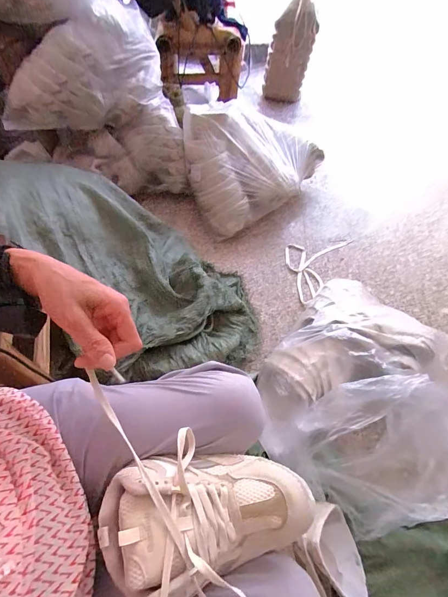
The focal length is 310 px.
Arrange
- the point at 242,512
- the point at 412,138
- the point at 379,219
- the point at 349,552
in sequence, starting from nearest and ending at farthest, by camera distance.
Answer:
the point at 242,512 → the point at 349,552 → the point at 379,219 → the point at 412,138

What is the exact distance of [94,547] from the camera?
29.0 centimetres

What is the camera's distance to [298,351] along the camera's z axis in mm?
720

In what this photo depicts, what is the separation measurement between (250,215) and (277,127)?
0.427 meters

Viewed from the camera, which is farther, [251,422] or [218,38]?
[218,38]

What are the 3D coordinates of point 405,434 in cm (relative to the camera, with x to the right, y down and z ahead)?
(42.6, 33.2, 76.6)

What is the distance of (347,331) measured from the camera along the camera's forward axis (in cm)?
70.0

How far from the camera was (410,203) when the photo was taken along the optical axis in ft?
4.182

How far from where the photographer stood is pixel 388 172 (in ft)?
4.561

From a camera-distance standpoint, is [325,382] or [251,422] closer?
[251,422]

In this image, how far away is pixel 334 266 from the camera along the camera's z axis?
3.523ft

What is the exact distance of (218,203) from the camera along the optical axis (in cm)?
103.7

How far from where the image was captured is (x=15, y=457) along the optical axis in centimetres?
26.8

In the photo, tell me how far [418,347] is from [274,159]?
72.4 cm

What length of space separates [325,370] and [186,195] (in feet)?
2.496

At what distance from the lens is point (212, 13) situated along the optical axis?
1.197m

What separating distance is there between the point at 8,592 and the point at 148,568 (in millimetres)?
108

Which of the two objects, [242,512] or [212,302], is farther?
[212,302]

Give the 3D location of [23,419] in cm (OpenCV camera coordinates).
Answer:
(-23.5, 14.1, 32.4)

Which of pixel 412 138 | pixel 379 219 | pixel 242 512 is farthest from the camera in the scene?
pixel 412 138

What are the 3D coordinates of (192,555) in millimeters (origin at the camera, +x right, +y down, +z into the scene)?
(-30, 230, 255)

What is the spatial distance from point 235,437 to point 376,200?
120.5 centimetres

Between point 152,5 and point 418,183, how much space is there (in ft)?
3.939
